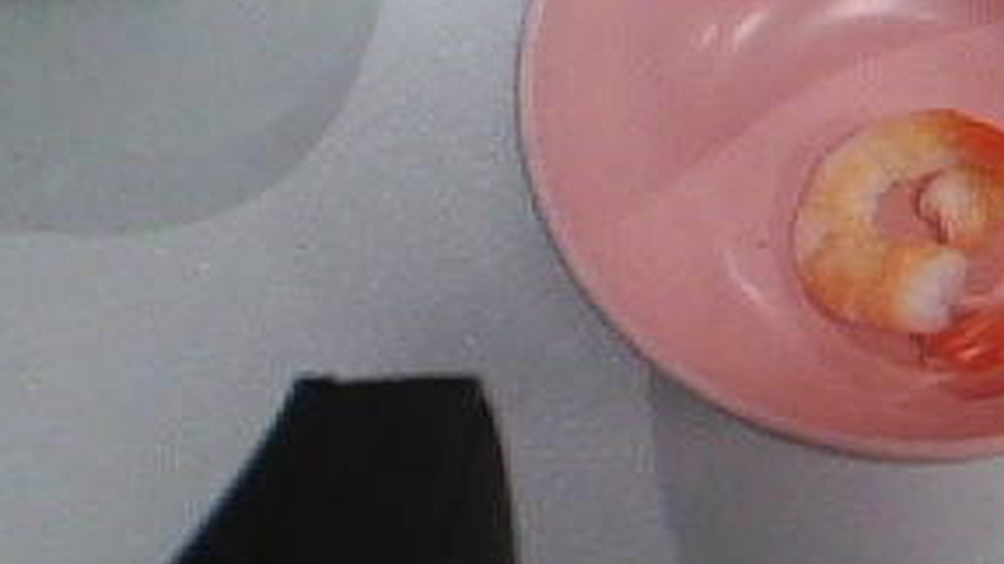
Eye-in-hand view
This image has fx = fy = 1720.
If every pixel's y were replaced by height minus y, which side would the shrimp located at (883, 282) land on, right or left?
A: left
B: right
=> B: right
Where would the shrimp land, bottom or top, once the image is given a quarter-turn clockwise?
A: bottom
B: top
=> A: bottom
